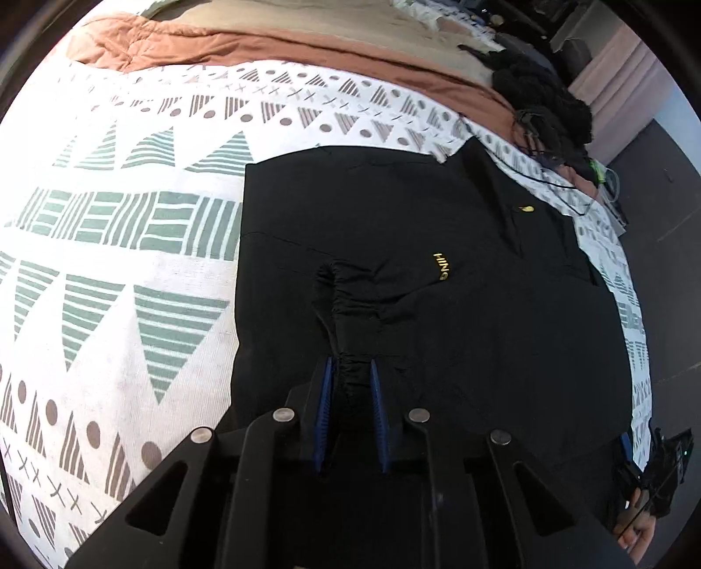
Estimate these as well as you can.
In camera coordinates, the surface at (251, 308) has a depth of 15 centimeters.
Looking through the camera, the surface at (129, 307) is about 14 centimeters away.
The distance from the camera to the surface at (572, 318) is 24 centimeters.
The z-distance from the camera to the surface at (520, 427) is 16 centimeters.
